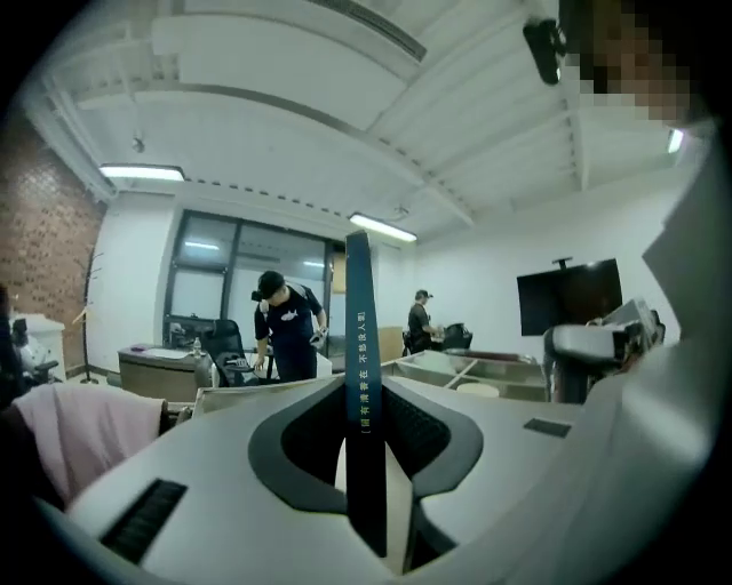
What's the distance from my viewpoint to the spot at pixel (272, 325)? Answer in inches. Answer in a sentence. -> The spot at pixel (272, 325) lies at roughly 51.9in from the camera.
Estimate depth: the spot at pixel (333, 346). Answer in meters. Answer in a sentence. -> From the lens, the spot at pixel (333, 346) is about 3.365m away.
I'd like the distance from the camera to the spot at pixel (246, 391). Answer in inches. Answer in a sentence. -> The spot at pixel (246, 391) has a depth from the camera of 10.4in.
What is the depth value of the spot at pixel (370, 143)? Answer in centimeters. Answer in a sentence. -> The camera sees the spot at pixel (370, 143) at a depth of 146.6cm.
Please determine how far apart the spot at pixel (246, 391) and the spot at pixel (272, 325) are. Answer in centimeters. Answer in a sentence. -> The Euclidean distance from the spot at pixel (246, 391) to the spot at pixel (272, 325) measures 118.6cm.
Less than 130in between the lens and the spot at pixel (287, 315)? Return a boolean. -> True
